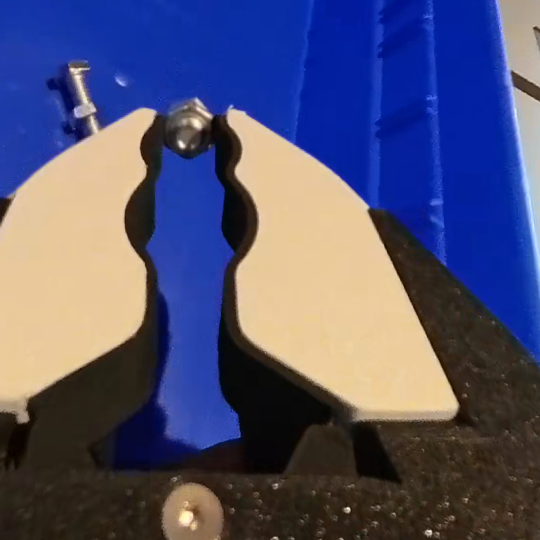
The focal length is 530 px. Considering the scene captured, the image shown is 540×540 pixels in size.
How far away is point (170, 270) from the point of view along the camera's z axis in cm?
20.5

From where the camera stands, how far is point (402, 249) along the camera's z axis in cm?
9.0

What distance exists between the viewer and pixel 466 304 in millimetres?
83

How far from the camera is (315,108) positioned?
0.255 meters

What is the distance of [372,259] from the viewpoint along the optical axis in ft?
0.283

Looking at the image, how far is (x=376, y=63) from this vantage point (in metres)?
0.234

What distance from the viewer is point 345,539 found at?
2.19 inches
